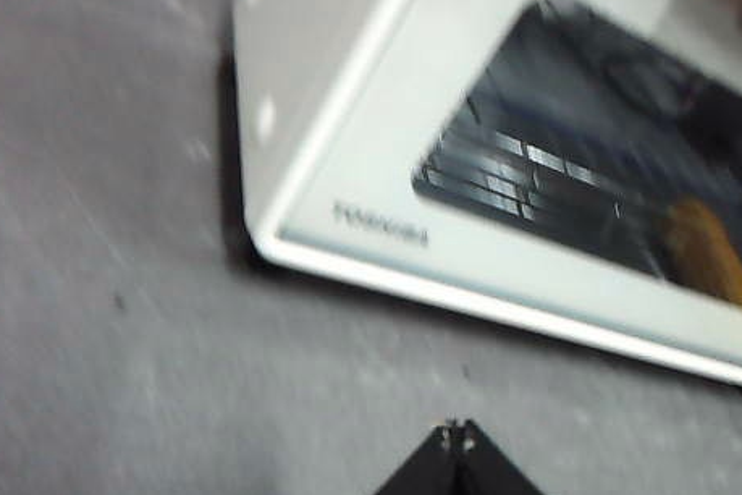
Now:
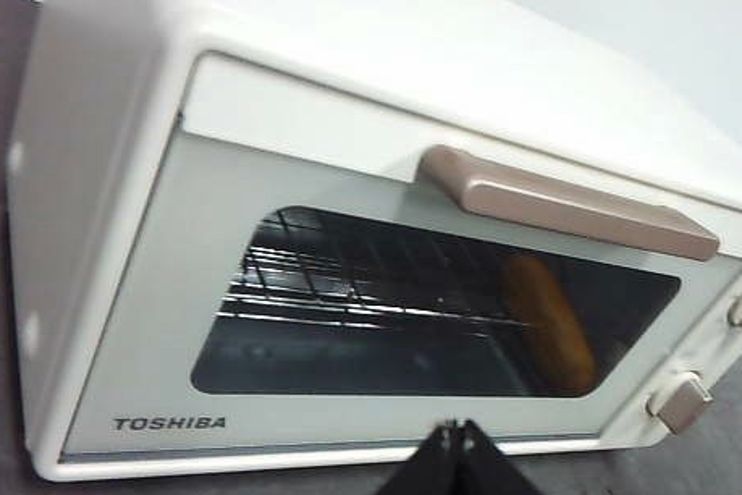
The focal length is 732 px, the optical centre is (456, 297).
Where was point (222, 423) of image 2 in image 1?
[422, 240]
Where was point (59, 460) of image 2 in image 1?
[277, 235]
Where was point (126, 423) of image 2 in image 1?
[343, 212]
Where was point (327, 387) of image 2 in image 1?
[527, 229]
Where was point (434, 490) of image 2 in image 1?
on the gripper
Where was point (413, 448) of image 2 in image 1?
[584, 331]
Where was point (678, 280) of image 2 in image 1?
out of view
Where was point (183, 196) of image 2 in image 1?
out of view
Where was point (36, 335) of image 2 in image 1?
[270, 118]
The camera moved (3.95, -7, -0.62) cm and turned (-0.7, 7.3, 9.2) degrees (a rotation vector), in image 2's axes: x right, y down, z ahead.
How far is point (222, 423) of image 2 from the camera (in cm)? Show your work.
Same point in image 1: (422, 240)
Lens distortion: small
Corrected for the turn = (422, 240) rotated by (0.7, -7.3, -9.2) degrees = (318, 244)
Disparity in y = 244 − 423 = -179 px
Pixels from centre = 244 − 297 = -53 px
Depth = (focal length × move down − pixels from centre × move ahead) / disparity = (732 × (-7) − (-53) × (-0.62)) / (-179) = (-5124 − 32.86) / (-179) = -5156.86 / (-179) = 28.8 cm
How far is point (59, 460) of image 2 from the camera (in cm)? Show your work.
Same point in image 1: (277, 235)
Lens distortion: small
Corrected for the turn = (277, 235) rotated by (0.7, -7.3, -9.2) degrees = (166, 262)
Disparity in y = 262 − 460 = -198 px
Pixels from centre = 262 − 297 = -35 px
Depth = (focal length × move down − pixels from centre × move ahead) / disparity = (732 × (-7) − (-35) × (-0.62)) / (-198) = (-5124 − 21.7) / (-198) = -5145.7 / (-198) = 26.0 cm
